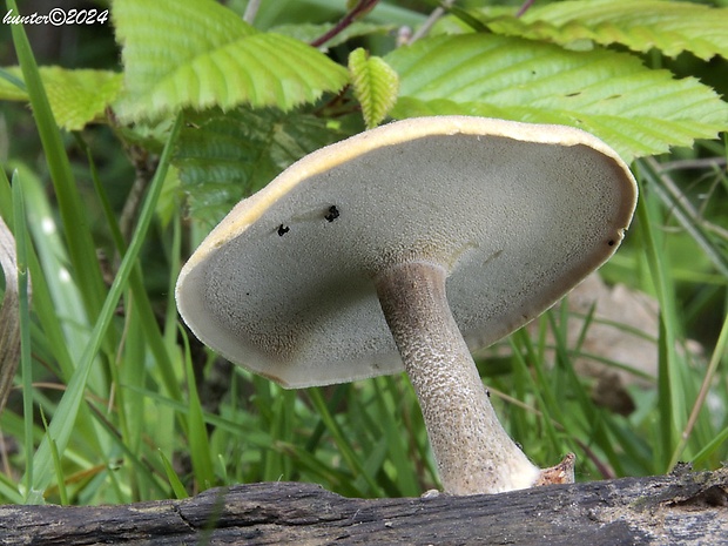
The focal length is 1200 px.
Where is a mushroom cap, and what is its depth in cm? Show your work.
Pixel: (391, 218)
Endpoints: (180, 310), (627, 173)
Span in pixels = √((627 - 180)² + (310 - 173)²) = 468 px
Real span ≈ 7.3 cm
Depth = focal length × real span / span in pixels = 1200 × 7.3 / 468 = 18.7 cm
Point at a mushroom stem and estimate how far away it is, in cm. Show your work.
Pixel: (450, 386)
Endpoints: (396, 267), (497, 492)
Span in pixels = √((497 - 396)² + (492 - 267)²) = 247 px
Real span ≈ 3.7 cm
Depth = focal length × real span / span in pixels = 1200 × 3.7 / 247 = 18.0 cm
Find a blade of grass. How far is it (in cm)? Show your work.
Pixel: (99, 329)
Endpoints: (32, 501), (180, 114)
Span in pixels = √((180 - 32)² + (501 - 114)²) = 414 px
Real span ≈ 6.2 cm
Depth = focal length × real span / span in pixels = 1200 × 6.2 / 414 = 18.0 cm
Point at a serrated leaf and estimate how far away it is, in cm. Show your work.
Pixel: (241, 153)
Endpoints: (180, 179), (324, 120)
Span in pixels = √((324 - 180)² + (179 - 120)²) = 156 px
Real span ≈ 2.7 cm
Depth = focal length × real span / span in pixels = 1200 × 2.7 / 156 = 20.8 cm
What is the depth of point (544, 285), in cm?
21.1
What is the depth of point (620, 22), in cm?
20.7
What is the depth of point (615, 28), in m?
0.203
